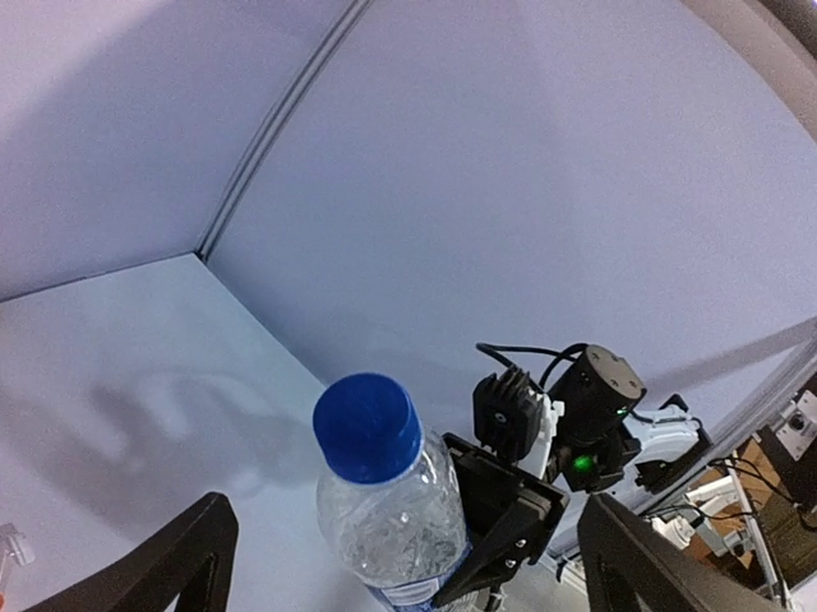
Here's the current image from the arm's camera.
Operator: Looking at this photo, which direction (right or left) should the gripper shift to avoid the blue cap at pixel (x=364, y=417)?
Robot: Right.
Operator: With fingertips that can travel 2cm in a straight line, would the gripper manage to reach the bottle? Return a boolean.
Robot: False
